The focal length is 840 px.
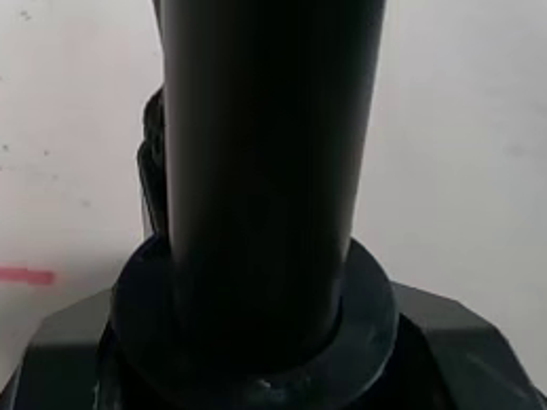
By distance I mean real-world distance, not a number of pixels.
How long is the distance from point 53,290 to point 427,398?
58mm

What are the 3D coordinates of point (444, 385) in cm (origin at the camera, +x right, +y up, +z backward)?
(1.4, -1.5, -7.1)

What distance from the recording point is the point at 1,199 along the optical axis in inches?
4.72

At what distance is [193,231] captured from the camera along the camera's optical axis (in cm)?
6.7

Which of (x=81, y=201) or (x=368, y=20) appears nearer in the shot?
(x=368, y=20)

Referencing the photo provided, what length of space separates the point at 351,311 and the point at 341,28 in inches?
1.16

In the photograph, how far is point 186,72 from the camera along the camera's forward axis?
0.06 m

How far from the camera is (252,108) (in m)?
0.06

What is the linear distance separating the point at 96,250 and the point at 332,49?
0.222 feet

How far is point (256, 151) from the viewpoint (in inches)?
2.40

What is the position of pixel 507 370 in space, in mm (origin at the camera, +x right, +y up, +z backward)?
(20, -14, -73)

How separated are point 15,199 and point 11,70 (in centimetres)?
3.4

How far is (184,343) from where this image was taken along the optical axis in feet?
0.24

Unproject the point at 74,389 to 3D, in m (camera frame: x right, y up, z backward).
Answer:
(-0.017, -0.015, -0.066)

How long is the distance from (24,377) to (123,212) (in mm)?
56

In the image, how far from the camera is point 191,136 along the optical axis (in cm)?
6.2

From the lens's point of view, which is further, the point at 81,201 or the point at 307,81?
the point at 81,201

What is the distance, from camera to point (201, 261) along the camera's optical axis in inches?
2.69

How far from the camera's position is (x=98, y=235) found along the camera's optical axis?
11.9cm

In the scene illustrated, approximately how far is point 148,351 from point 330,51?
0.03 metres
